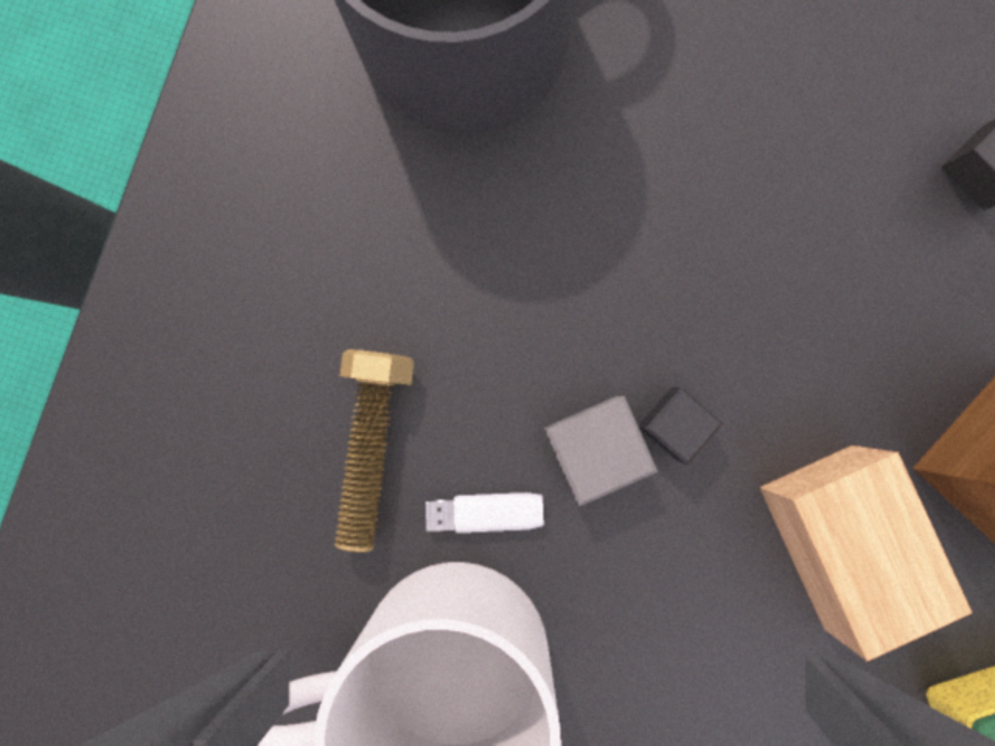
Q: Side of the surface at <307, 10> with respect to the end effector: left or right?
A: Relative to the gripper, the surface at <307, 10> is on the left.
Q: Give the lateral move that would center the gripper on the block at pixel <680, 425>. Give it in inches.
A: The off-center distance of the block at pixel <680, 425> from the gripper centerline is 2.1 inches to the right.
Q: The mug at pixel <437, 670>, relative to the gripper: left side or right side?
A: To grasp the mug at pixel <437, 670>, the jaws have to slide left.
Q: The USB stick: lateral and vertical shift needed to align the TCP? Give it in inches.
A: To line the gripper up with the USB stick, it should move 0.9 inches to the left and 0.1 inches up.
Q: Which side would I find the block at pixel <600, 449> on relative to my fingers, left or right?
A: Aligning the TCP with the block at pixel <600, 449> requires a shift to the right.
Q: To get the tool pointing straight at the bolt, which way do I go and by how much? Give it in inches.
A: Relative to where the gripper currently aims, the bolt lies 2.7 inches to the left and 1.2 inches up.
